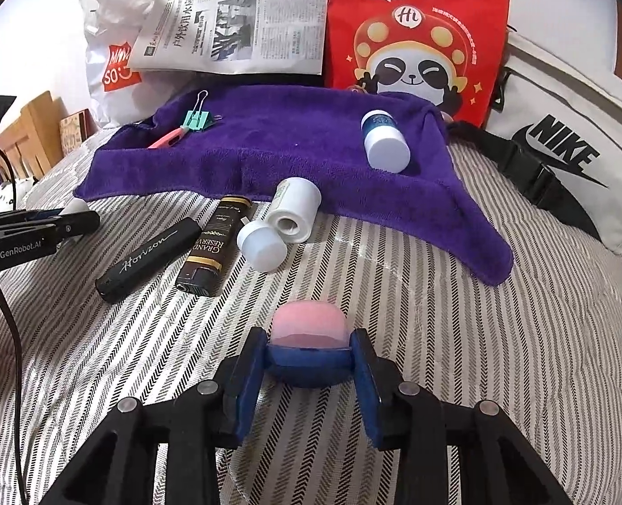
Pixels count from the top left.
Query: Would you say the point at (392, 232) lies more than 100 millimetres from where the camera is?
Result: Yes
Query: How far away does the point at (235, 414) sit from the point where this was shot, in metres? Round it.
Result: About 0.06 metres from the camera.
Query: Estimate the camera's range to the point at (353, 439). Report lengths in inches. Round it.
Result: Its depth is about 4 inches.
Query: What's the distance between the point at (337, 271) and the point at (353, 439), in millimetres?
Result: It's about 90 millimetres.
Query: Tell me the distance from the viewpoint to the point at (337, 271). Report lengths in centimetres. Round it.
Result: Depth: 15 centimetres.
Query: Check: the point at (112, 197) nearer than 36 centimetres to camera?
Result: Yes
